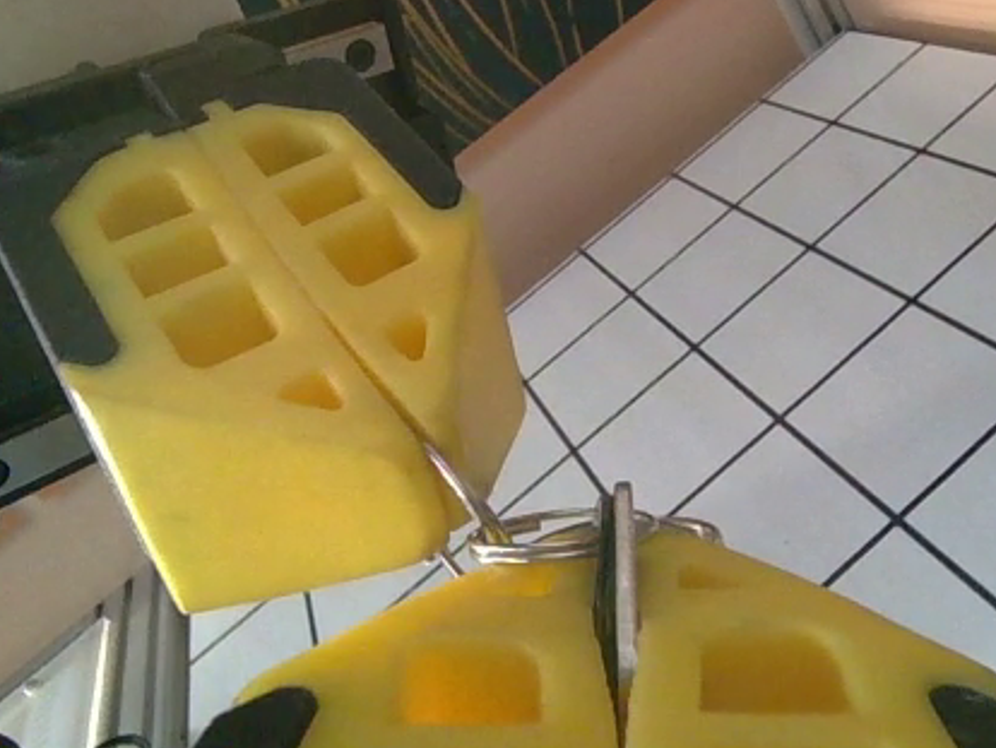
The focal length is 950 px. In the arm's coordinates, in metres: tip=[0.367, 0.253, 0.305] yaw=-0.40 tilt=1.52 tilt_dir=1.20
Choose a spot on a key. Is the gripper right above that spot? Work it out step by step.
Key: pixel (619, 604)
Spot straight below the gripper: below the picture
Error right in the picture ≈ 0.007 m
Error up in the picture ≈ -0.014 m (measured parallel to the ground, though from here the point appears above the landing spot)
Picture right, in the arm's axes = (cos(yaw), sin(yaw)) = (cos(-0.40), sin(-0.40)) = (0.921, -0.389)
Picture up, in the arm's axes = (-sin(yaw), cos(yaw)) = (0.389, 0.921)
Move = error right * picture right + error up * picture up = 0.007 * (0.921, -0.389) + (-0.014) * (0.389, 0.921) = (0.001, -0.016) m
Goal = tip + move = (0.367, 0.253) + (0.001, -0.016) = (0.368, 0.237) m
Distance to move = sqrt(0.001^2 + (-0.016)^2) = 0.016 m
Lined up (within 0.02 m)? 0.016 < 0.02, so yes
